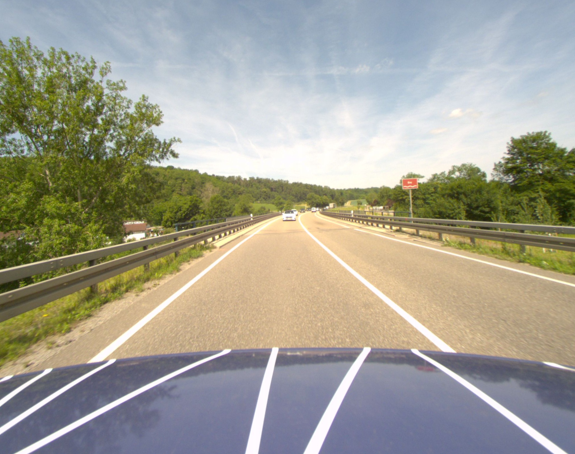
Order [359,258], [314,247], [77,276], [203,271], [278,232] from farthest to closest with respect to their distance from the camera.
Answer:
[278,232], [314,247], [359,258], [203,271], [77,276]

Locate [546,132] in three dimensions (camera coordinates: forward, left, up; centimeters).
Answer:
(4553, -4208, 1546)

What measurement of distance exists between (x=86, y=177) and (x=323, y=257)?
21740mm

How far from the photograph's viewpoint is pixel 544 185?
46028 mm

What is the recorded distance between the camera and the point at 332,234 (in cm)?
1748

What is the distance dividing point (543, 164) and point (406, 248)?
57.5 meters

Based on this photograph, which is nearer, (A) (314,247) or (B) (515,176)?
(A) (314,247)

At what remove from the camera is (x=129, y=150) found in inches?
1043

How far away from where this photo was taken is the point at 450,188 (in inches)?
1878

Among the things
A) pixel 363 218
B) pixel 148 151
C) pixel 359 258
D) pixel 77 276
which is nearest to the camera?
pixel 77 276

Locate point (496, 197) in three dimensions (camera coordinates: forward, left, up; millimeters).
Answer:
(41645, -30861, 4474)

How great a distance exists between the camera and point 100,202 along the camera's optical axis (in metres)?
28.1

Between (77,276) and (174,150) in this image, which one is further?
(174,150)

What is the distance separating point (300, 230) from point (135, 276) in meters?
15.8

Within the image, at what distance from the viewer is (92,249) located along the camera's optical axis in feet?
75.1

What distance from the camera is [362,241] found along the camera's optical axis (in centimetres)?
1342

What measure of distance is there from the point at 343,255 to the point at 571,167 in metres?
54.7

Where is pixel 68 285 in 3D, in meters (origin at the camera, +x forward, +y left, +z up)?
(4.49, 3.73, -0.98)

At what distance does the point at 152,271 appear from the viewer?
7751 millimetres

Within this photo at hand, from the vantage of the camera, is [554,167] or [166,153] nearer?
[166,153]

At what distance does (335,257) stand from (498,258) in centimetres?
472

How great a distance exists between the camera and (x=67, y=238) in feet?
63.7

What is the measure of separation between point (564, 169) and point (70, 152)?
70.8 metres
